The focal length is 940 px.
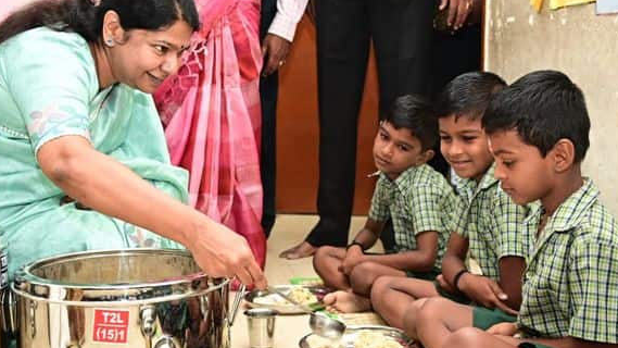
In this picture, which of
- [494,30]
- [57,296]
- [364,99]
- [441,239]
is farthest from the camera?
[364,99]

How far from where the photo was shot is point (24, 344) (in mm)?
1685

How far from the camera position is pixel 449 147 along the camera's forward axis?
7.79 feet

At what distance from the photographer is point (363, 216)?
431 centimetres

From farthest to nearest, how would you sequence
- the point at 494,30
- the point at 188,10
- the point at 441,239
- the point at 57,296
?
1. the point at 494,30
2. the point at 441,239
3. the point at 188,10
4. the point at 57,296

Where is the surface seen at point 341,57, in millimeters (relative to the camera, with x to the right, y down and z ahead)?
(109, -390, 3165)

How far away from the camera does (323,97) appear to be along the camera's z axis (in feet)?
10.6

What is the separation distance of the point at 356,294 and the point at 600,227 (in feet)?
3.40

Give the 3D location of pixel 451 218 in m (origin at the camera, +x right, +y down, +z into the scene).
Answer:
(0.38, 0.12, 2.54)

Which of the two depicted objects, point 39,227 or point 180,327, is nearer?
point 180,327

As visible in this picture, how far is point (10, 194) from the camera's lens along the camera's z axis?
2.03 meters

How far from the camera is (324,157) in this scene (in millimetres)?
3307

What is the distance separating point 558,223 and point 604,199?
782 mm

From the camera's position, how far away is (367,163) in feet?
13.8

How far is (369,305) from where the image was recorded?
2576 mm

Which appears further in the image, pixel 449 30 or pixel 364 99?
pixel 364 99

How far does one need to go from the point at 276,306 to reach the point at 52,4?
1.03m

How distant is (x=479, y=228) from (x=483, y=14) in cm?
123

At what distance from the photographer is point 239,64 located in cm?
294

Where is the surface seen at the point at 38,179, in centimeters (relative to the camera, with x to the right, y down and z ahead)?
(-57, 1, 202)

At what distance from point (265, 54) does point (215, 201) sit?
0.60 metres

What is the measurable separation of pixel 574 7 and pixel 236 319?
1232 mm

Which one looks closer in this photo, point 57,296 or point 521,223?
point 57,296
